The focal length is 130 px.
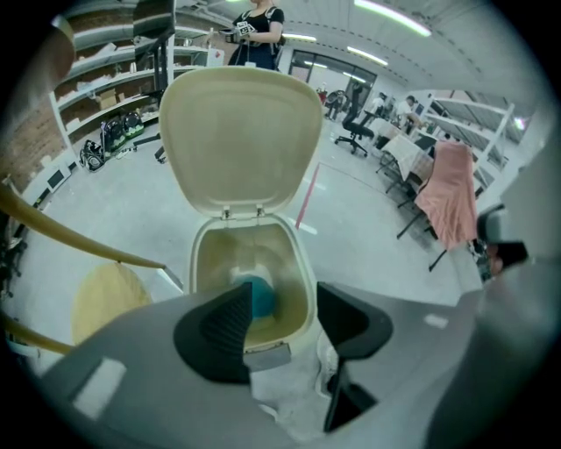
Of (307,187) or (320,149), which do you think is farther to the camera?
(320,149)

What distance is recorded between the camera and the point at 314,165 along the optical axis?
133.0 centimetres

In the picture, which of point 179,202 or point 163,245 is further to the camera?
point 179,202

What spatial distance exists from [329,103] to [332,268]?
5.934m

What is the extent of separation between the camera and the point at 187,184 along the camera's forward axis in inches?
6.42

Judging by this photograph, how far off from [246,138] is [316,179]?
112.3 cm

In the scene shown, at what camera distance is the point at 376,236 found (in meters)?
0.888

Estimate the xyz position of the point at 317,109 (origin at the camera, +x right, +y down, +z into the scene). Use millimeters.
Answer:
(39, -118, 117)

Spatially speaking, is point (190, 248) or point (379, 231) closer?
point (190, 248)

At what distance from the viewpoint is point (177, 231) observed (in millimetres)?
599

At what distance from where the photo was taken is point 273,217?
0.920ft

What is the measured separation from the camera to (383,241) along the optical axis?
872 millimetres

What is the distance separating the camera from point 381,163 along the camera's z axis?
2.162 metres

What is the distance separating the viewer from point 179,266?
1.646ft

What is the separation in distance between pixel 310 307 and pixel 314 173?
121.0 centimetres

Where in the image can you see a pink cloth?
[450, 193]

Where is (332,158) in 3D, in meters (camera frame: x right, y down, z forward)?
(0.667, -0.785, 1.596)

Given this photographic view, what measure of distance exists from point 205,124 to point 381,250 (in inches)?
44.22
